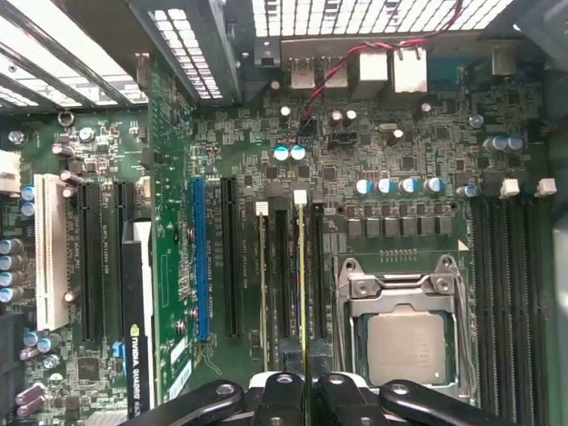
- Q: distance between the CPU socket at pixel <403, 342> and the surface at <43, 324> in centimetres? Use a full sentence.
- The vector from the CPU socket at pixel <403, 342> to the surface at <43, 324> has a length of 19.9 centimeters.
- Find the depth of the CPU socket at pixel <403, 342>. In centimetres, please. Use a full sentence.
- The CPU socket at pixel <403, 342> lies at roughly 20.1 centimeters from the camera.
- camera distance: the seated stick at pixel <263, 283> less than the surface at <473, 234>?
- Yes.
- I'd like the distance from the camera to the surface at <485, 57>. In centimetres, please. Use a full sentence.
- The distance from the camera to the surface at <485, 57> is 19.3 centimeters.
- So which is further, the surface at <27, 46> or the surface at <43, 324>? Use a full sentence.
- Out of the surface at <27, 46> and the surface at <43, 324>, the one further from the camera is the surface at <43, 324>.
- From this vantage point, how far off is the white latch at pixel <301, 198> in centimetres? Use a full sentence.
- The white latch at pixel <301, 198> is at a depth of 19.2 centimeters.
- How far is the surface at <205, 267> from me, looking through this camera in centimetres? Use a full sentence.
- The surface at <205, 267> has a depth from the camera of 20.4 centimeters.
